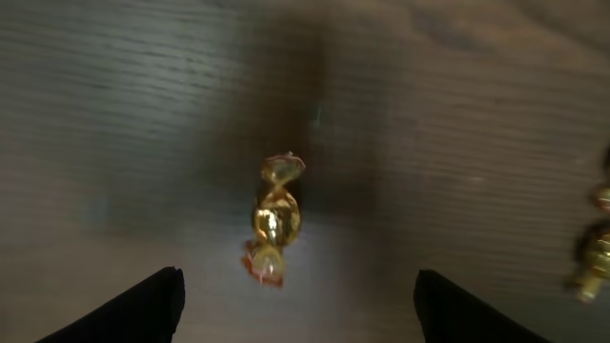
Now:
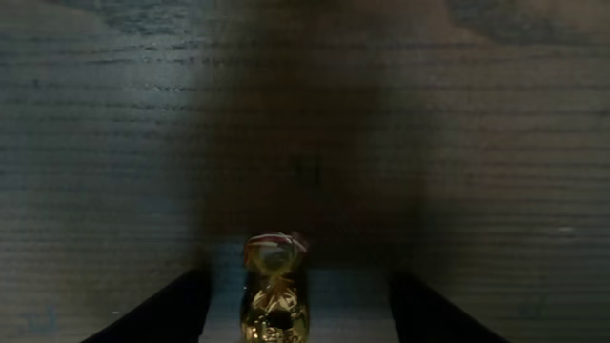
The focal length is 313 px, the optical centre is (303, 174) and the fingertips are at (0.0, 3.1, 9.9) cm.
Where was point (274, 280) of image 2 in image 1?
[279, 187]
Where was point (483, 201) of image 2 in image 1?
[425, 152]
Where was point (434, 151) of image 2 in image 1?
[394, 112]
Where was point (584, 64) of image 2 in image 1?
[491, 66]
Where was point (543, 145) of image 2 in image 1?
[464, 116]
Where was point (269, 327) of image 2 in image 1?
[273, 214]
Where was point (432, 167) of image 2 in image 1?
[391, 122]
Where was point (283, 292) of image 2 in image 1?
[285, 193]
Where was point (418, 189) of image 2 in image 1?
[382, 136]
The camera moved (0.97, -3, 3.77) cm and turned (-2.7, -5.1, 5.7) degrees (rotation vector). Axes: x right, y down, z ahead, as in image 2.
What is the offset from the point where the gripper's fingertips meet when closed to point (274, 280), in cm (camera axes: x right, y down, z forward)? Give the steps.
Same point in image 1: (279, 187)
Lens distortion: small
With the camera's turn undone = (279, 187) rotated by (2.7, 5.1, -5.7) degrees = (308, 173)
Parallax in y = 173 - 280 = -107 px
Pixels from centre = 173 - 174 = -1 px
Depth = (focal length * move down - pixels from centre * move ahead) / parallax = (313 * (-3) - (-1) * 3.77) / (-107) = (-939 - (-3.77)) / (-107) = -935.23 / (-107) = 8.7 cm
Right of the camera = (x - centre x) * depth / focal length = (274 - 303) * 8.7 / 313 = -0.8 cm
Down from the camera = (y - centre y) * depth / focal length = (280 - 174) * 8.7 / 313 = 2.9 cm
Offset = (right, down, depth) - fingertips = (-0.8, 2.9, 8.7) - (0.0, 3.1, 9.9) = (-0.8, -0.2, -1.2) cm
Would the fingertips close on that exact spot? yes
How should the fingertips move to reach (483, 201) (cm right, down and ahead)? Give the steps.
Same point in image 1: (425, 152)
Lens distortion: small
With the camera's turn undone = (425, 152) rotated by (2.7, 5.1, -5.7) degrees = (455, 122)
Parallax in y = 122 - 201 = -79 px
Pixels from centre = 122 - 174 = -52 px
Depth = (focal length * move down - pixels from centre * move ahead) / parallax = (313 * (-3) - (-52) * 3.77) / (-79) = (-939 - (-196.04)) / (-79) = -742.96 / (-79) = 9.4 cm
Right of the camera = (x - centre x) * depth / focal length = (483 - 303) * 9.4 / 313 = 5.4 cm
Down from the camera = (y - centre y) * depth / focal length = (201 - 174) * 9.4 / 313 = 0.8 cm
Offset = (right, down, depth) - fingertips = (5.4, 0.8, 9.4) - (0.0, 3.1, 9.9) = (5.4, -2.3, -0.5) cm
Would the fingertips close on that exact spot? no
